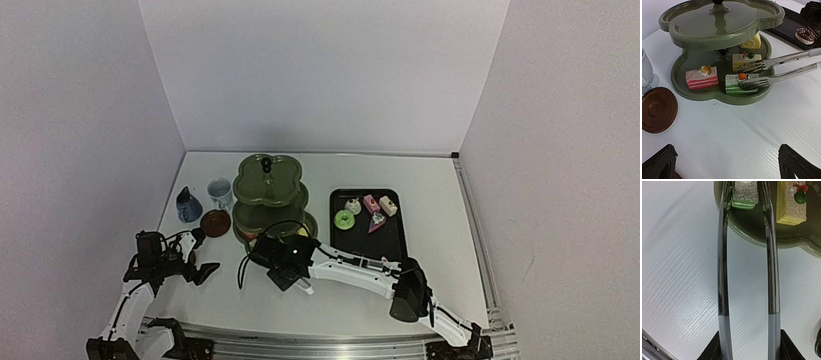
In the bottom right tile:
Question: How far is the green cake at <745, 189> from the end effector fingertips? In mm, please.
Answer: Close to 133 millimetres.

